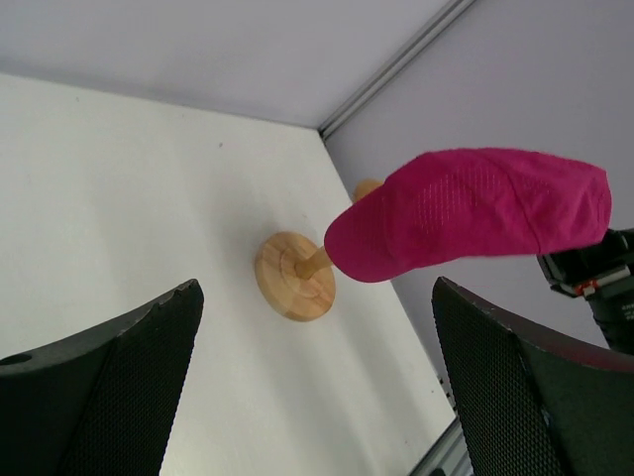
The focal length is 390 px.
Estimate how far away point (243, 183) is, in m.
0.67
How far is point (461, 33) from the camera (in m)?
0.77
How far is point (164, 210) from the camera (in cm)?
53.9
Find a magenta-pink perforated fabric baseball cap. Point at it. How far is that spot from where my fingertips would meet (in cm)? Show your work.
Where the fingertips would meet: pixel (315, 287), depth ≈ 14.9 cm
Magenta-pink perforated fabric baseball cap: pixel (457, 203), depth ≈ 31.0 cm
Ahead = object depth - fingertip depth = 31.0 - 14.9 = 16.1 cm
Right of the fingertips ≈ 11.2 cm
Down from the fingertips ≈ -4.8 cm
Distance = sqrt(ahead^2 + right^2 + down^2) = sqrt(16.1^2 + 11.2^2 + (-4.8)^2) = 20.2 cm
